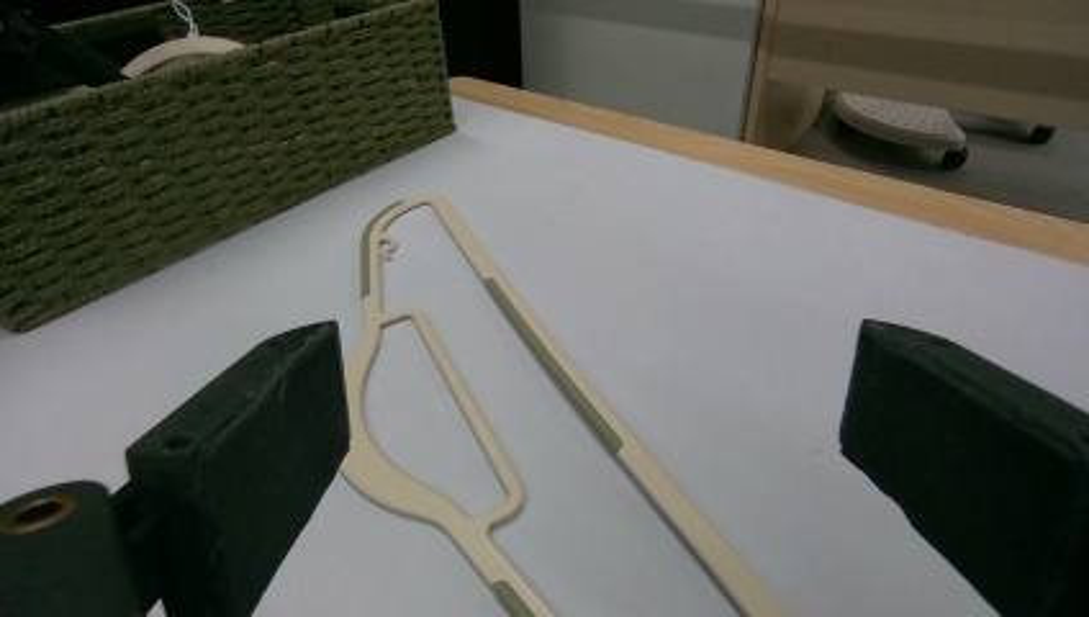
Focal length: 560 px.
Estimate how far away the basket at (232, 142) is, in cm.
37.0
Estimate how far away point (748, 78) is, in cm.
141.3
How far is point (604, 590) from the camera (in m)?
0.21
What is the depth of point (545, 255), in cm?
37.6
